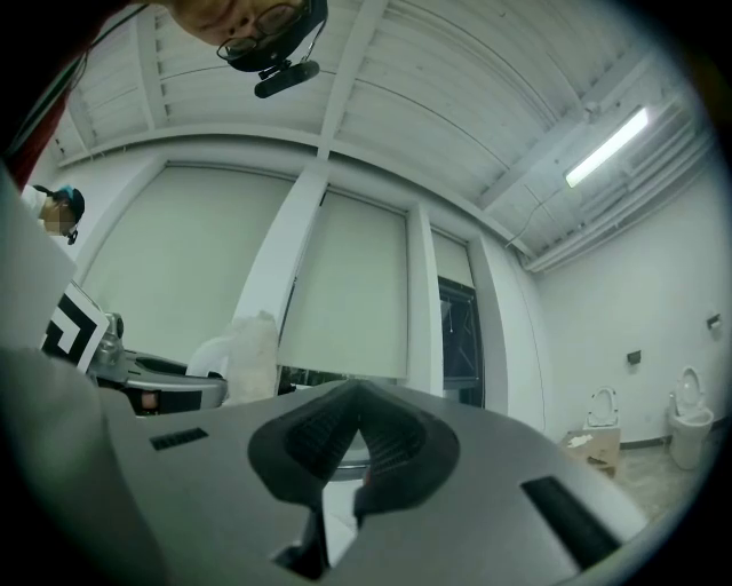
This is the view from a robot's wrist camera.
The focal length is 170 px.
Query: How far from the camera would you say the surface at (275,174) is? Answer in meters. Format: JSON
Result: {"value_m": 1.25}
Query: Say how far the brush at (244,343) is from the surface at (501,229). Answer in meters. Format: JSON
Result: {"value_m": 2.47}
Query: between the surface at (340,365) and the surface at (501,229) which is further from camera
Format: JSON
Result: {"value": "surface at (501,229)"}
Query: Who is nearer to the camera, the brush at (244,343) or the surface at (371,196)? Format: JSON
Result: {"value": "brush at (244,343)"}
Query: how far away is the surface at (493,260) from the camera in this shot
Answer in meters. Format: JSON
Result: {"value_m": 1.59}
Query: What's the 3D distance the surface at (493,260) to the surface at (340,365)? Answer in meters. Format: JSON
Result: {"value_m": 1.84}
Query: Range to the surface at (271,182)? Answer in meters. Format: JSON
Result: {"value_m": 1.24}
